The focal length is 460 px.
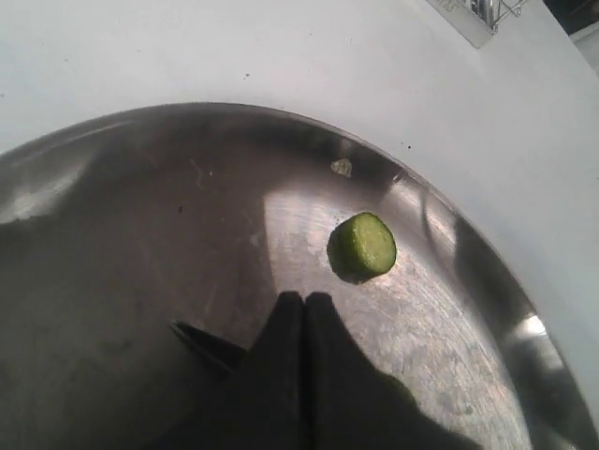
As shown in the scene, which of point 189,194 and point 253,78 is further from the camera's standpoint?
point 253,78

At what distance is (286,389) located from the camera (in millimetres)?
74

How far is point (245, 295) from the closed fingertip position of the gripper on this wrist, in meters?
0.026

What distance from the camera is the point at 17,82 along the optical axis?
0.130 m

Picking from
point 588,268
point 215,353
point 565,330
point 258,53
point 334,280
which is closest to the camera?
point 215,353

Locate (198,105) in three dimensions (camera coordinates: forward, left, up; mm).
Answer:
(159, 34, 34)

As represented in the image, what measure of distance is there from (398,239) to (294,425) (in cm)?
13.4

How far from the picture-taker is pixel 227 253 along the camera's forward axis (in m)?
0.141

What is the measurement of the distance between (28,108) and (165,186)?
4.2 cm

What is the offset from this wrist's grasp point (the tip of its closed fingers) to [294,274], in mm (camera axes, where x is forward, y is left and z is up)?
(33, 3, 9)

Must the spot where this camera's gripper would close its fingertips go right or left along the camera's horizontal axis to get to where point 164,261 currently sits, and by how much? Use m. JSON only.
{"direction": "left", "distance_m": 0.039}

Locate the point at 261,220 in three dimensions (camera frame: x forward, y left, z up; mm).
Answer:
(154, 12, -6)

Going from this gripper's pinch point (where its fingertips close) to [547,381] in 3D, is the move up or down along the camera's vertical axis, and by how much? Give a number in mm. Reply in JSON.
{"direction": "down", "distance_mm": 44}

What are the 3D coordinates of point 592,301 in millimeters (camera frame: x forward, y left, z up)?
(271, -171, -56)

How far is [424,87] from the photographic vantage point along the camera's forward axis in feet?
0.885

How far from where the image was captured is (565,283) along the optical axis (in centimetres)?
26.2

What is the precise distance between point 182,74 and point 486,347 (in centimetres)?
16.1

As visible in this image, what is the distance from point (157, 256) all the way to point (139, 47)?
0.078 metres

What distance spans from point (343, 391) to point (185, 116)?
4.09 inches

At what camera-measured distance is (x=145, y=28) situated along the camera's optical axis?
16.6 centimetres

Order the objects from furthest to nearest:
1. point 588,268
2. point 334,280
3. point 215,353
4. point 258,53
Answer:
point 588,268, point 258,53, point 334,280, point 215,353

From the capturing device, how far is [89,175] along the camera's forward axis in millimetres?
127

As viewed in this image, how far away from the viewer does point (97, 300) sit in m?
0.115

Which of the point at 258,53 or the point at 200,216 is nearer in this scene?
the point at 200,216

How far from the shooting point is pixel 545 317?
0.233 metres

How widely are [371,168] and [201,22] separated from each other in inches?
3.54

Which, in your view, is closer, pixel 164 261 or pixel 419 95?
pixel 164 261
